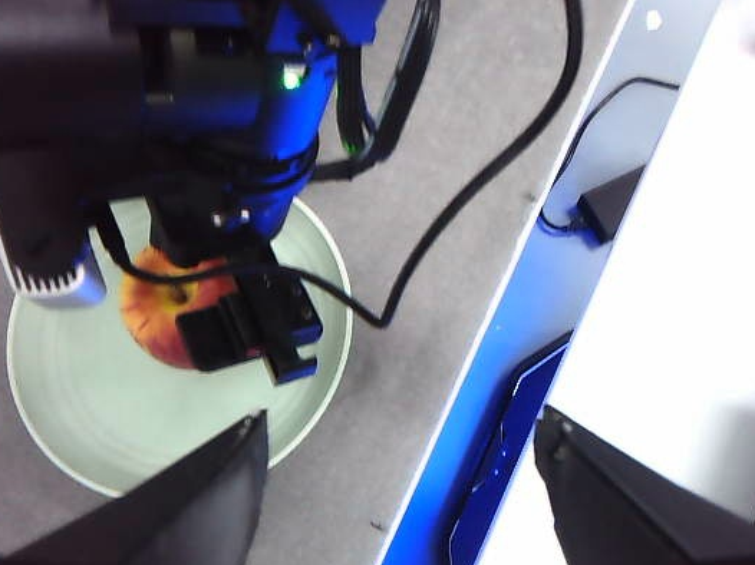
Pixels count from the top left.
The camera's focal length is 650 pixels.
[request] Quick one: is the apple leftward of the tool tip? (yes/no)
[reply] Yes
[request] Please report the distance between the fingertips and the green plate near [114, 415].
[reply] 12.0 inches
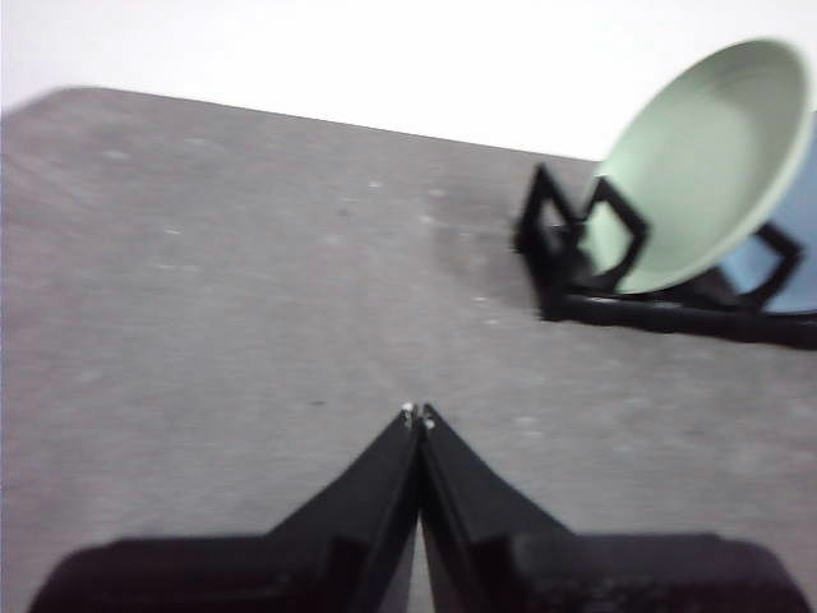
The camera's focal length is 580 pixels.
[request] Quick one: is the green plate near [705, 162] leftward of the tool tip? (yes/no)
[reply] No
